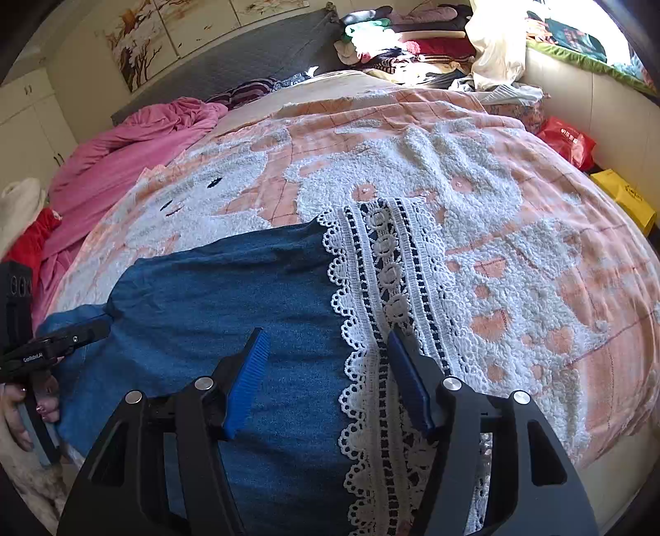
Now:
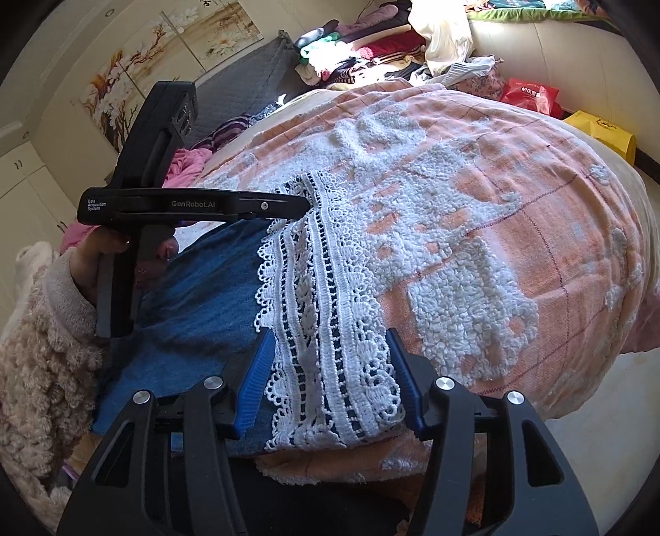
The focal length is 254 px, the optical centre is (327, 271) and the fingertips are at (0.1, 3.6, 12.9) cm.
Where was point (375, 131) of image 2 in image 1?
[462, 162]
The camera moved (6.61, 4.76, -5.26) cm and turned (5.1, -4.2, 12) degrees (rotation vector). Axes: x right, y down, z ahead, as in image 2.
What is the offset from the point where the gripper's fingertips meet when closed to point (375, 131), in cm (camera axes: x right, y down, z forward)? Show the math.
Match in image 1: (462, 162)
Lens distortion: too large to triangulate
Depth ≈ 25.4 cm
Right of the camera ≈ 5.5 cm
Down from the camera ≈ -16.0 cm
Offset = (right, down, depth) - fingertips = (5.5, -16.0, 25.4) - (0.1, 3.6, 12.9) = (5.4, -19.6, 12.5) cm
If I closed now, would that point be between the fingertips? no
